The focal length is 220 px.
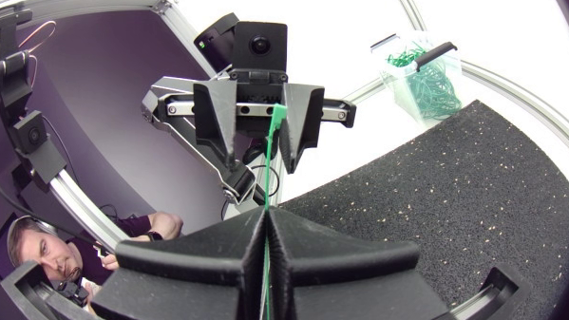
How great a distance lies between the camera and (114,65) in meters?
1.19

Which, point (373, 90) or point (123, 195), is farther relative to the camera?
point (123, 195)

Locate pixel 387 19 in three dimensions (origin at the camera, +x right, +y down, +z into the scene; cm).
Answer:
(38.2, -50.0, 59.5)

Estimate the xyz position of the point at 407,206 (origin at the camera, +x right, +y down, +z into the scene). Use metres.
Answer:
(0.213, 0.081, 0.325)

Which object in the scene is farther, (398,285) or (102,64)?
(102,64)

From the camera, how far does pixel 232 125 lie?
0.11 metres

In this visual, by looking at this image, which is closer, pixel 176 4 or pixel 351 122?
pixel 351 122

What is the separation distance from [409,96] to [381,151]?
150mm

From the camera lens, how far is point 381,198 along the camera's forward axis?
1.231ft

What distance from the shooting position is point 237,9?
2.012 ft

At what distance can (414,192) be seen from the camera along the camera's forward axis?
1.097 feet

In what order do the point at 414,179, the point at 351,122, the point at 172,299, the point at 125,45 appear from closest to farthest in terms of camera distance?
the point at 172,299 → the point at 351,122 → the point at 414,179 → the point at 125,45

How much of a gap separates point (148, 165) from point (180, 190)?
31.7 cm

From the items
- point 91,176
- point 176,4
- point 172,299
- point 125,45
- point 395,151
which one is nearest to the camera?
point 172,299

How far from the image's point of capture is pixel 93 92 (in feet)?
3.27

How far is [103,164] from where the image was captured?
3.374 feet

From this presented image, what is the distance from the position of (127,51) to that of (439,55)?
2.10 m

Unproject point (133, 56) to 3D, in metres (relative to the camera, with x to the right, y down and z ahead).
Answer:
(-1.318, -0.913, 1.398)

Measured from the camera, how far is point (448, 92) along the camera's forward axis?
364 millimetres

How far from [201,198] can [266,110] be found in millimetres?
1705

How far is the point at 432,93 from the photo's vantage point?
374mm

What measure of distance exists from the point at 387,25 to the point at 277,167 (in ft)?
2.14

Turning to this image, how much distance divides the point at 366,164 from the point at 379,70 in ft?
0.93
